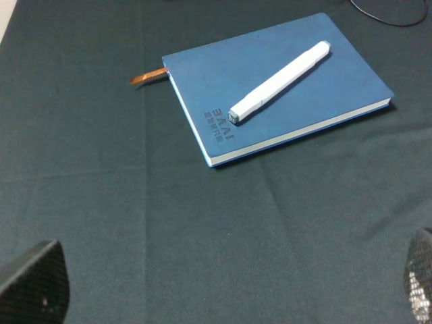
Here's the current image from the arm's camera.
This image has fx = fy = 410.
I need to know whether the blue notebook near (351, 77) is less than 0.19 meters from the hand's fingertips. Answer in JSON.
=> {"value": false}
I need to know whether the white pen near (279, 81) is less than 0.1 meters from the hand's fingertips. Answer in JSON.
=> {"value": false}
